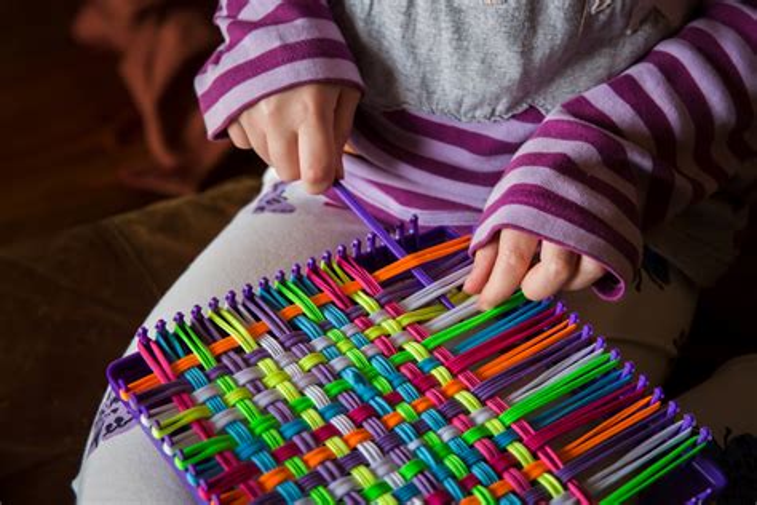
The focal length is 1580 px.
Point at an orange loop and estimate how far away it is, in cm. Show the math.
Position in the image: (313, 299)
Edge pixels: (122, 395), (467, 235)
Size in pixels = √((467 − 122)² + (395 − 235)²) = 380 px
True size ≈ 16.6 cm
Distance from the camera = focal length × true size ÷ size in pixels = 1580 × 16.6 ÷ 380 = 69.0 cm
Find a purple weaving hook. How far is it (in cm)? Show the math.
Position in the image: (384, 235)
Edge pixels: (334, 182), (452, 307)
Size in pixels = √((452 − 334)² + (307 − 182)²) = 172 px
True size ≈ 7.9 cm
Distance from the camera = focal length × true size ÷ size in pixels = 1580 × 7.9 ÷ 172 = 72.6 cm
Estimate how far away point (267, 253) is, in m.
0.78
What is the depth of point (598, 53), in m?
0.75
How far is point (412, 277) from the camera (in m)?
0.69
